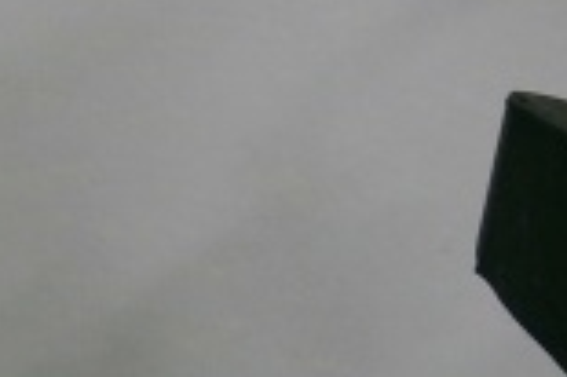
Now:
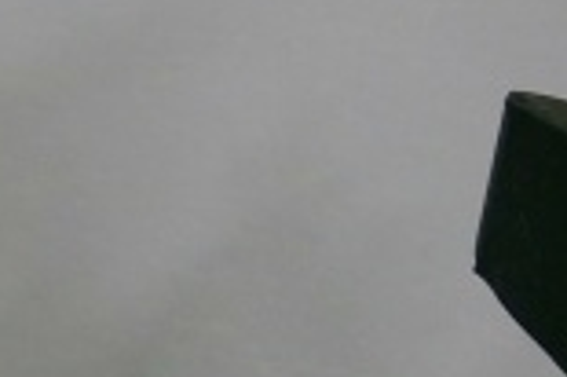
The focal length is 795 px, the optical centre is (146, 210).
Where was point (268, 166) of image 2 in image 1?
[281, 159]
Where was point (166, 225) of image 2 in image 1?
[176, 217]
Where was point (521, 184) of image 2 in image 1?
on the gripper
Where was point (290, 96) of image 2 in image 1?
[303, 88]
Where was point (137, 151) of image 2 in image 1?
[146, 141]
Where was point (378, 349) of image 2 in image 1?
[392, 347]
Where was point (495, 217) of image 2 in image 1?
on the gripper
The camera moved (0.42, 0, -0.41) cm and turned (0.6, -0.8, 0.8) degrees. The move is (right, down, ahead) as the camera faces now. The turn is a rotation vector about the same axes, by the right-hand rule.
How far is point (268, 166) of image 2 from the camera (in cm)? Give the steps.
In image 1: (281, 159)
Lens distortion: small
Corrected for the turn = (281, 159) rotated by (-0.6, 0.8, -0.8) degrees = (292, 165)
Parallax in x = 292 − 268 = 24 px
Pixels from centre = 292 − 146 = 146 px
Depth = (focal length × move right − pixels from centre × move ahead) / parallax = (795 × 0.42 − 146 × (-0.41)) / 24 = (333.9 − (-59.86)) / 24 = 393.76 / 24 = 16.4 cm
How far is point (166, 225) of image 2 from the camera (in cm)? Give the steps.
In image 1: (176, 217)
Lens distortion: small
Corrected for the turn = (176, 217) rotated by (-0.6, 0.8, -0.8) degrees = (187, 225)
Parallax in x = 187 − 166 = 21 px
Pixels from centre = 187 − 146 = 41 px
Depth = (focal length × move right − pixels from centre × move ahead) / parallax = (795 × 0.42 − 41 × (-0.41)) / 21 = (333.9 − (-16.81)) / 21 = 350.71 / 21 = 16.7 cm
